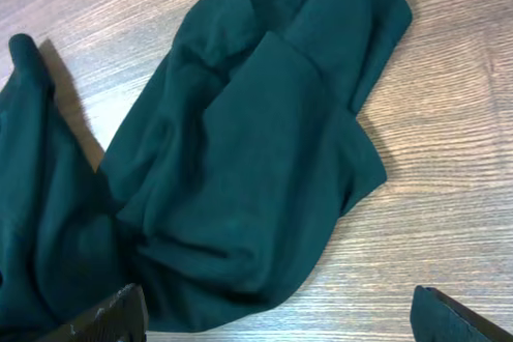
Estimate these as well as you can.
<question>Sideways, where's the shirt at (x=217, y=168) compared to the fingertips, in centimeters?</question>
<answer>Left: 5.6 centimetres.</answer>
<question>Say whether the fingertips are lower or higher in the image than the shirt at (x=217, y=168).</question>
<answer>Lower.</answer>
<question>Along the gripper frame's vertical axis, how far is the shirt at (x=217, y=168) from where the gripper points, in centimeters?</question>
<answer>Down: 3.3 centimetres.</answer>
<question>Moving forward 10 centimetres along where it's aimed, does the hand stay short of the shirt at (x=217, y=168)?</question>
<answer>Yep.</answer>
